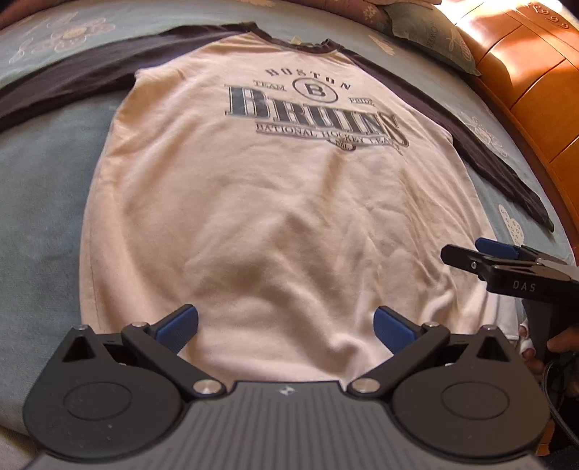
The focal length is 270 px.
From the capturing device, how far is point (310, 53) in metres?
0.366

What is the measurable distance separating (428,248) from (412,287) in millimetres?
57

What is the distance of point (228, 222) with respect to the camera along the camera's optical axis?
0.179 m

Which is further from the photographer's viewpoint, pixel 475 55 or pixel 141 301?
pixel 475 55

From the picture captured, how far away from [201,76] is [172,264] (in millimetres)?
223

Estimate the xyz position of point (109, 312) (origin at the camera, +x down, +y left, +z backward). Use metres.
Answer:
(0.039, 0.101, -0.126)

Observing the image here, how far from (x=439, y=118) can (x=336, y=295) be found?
42.3cm

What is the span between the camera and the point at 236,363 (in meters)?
0.142

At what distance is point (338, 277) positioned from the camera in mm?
186

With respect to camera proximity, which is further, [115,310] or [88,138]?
[88,138]

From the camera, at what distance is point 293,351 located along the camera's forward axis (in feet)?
0.508

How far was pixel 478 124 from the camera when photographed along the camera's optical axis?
1.751 feet

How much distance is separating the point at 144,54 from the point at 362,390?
0.378m

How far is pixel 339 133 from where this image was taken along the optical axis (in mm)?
262

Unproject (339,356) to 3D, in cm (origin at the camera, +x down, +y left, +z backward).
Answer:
(7.0, -3.3, -15.7)

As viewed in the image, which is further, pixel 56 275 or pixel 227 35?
pixel 227 35

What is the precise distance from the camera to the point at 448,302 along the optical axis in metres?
0.207

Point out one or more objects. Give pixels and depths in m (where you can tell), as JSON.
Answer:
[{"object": "wooden headboard", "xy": [524, 72]}, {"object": "shirt", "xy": [274, 216], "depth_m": 0.189}]
